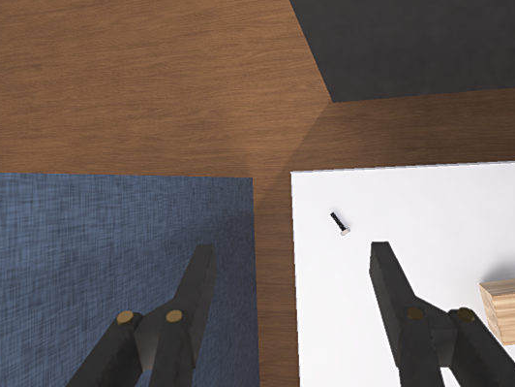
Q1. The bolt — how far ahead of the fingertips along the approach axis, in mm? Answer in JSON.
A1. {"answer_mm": 195}

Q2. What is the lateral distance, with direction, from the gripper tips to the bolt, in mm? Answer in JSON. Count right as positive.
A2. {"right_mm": 51}

